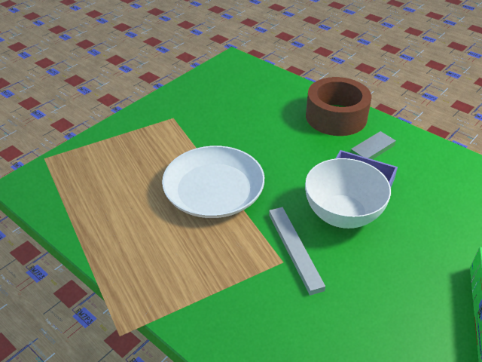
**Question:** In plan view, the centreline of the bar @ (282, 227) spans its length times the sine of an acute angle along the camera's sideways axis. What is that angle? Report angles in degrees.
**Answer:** 18

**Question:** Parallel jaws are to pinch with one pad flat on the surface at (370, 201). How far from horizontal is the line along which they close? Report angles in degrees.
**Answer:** 42

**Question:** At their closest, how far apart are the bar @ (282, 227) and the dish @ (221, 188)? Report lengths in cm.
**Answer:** 2.4

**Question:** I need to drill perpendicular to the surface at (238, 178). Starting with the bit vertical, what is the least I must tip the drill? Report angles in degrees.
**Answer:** 0

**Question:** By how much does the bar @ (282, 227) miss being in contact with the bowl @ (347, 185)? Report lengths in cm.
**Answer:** 3.5

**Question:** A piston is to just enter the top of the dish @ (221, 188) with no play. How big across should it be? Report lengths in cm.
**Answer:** 14.5

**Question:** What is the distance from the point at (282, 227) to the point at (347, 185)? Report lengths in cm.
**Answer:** 12.5

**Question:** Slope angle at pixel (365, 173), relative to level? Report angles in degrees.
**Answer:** 75

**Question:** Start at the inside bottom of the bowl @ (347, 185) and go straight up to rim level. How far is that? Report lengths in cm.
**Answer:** 4.9

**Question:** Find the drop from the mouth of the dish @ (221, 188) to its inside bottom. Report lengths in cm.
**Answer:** 1.9

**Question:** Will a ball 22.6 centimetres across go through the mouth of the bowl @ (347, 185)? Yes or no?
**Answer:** no

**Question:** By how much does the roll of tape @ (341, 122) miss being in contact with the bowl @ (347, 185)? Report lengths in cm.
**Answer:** 12.0

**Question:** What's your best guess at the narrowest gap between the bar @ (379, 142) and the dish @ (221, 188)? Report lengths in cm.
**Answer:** 15.6

